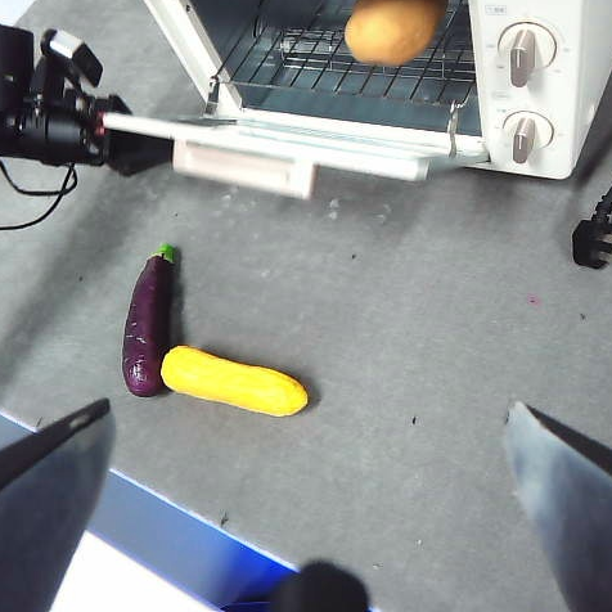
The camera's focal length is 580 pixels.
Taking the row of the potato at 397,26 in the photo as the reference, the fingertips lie below it.
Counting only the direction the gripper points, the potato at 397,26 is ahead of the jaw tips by 30 cm.
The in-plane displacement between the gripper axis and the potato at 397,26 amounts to 6 cm right and 10 cm up.
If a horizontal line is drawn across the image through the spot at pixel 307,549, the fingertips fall above it.
